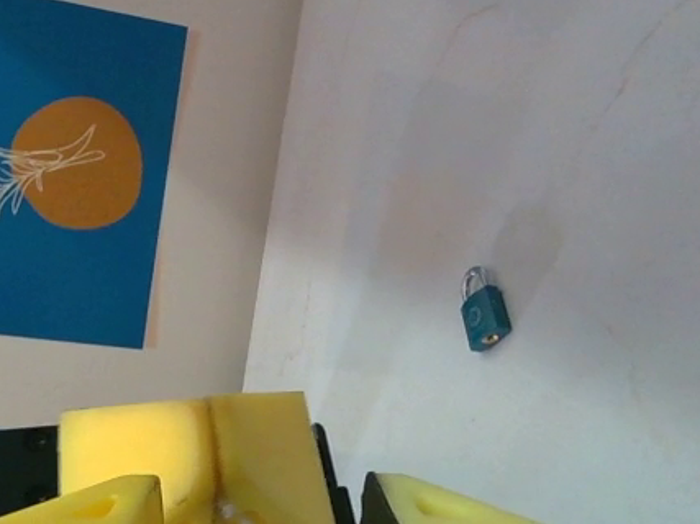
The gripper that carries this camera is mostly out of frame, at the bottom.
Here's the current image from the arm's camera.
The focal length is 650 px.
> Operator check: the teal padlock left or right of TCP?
To bring the tool in line with the teal padlock, nudge it right.
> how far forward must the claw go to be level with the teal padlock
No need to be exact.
The along-axis distance from the fingertips to the teal padlock works out to 8 inches.
